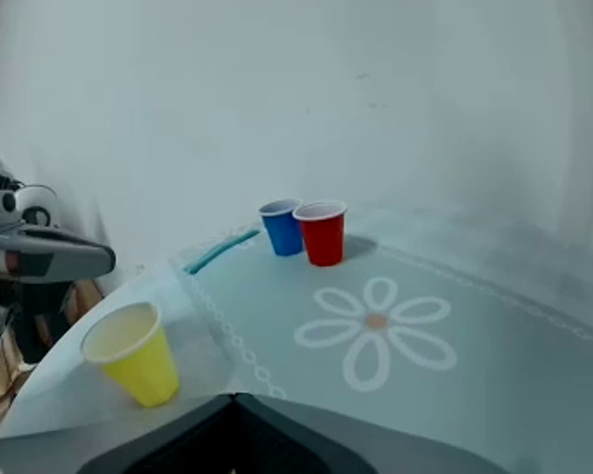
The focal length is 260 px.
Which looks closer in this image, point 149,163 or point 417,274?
point 417,274

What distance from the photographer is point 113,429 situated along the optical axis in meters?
0.16

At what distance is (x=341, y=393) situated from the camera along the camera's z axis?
0.19 meters

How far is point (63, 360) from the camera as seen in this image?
237mm

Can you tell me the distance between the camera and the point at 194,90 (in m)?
0.77

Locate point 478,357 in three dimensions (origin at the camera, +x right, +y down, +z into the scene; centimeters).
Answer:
(16.1, 9.7, 19.7)

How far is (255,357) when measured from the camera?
235 millimetres

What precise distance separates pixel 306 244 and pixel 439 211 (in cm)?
29.3

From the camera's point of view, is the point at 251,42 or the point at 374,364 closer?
the point at 374,364

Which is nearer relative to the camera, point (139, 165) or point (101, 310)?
point (101, 310)

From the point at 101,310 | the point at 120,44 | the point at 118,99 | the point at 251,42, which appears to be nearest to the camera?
the point at 101,310

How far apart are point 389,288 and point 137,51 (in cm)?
110.4

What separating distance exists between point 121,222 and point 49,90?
894 millimetres

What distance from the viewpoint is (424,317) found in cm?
25.2

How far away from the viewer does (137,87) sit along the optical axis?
2.687 ft

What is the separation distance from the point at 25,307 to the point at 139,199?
1.05 metres

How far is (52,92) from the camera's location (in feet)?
3.13

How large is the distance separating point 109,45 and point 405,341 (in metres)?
1.31

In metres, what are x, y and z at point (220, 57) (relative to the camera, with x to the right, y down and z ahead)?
(-0.206, -0.550, 0.699)

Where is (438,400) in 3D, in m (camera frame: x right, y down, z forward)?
(0.112, 0.118, 0.170)

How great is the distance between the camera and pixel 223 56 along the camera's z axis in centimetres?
69.5

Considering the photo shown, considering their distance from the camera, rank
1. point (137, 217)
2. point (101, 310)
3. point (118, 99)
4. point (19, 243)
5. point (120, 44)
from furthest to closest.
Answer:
1. point (137, 217)
2. point (118, 99)
3. point (120, 44)
4. point (101, 310)
5. point (19, 243)

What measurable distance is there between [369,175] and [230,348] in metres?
0.61
